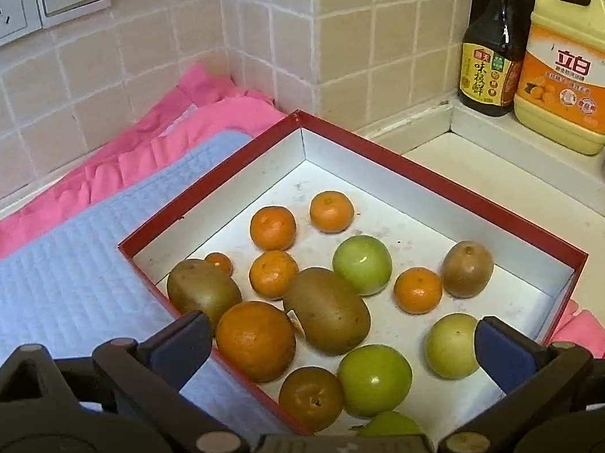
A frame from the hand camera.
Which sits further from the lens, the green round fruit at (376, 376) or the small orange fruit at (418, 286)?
Looks like the small orange fruit.
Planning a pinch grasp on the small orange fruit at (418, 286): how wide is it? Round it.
I'd put it at 4 centimetres.
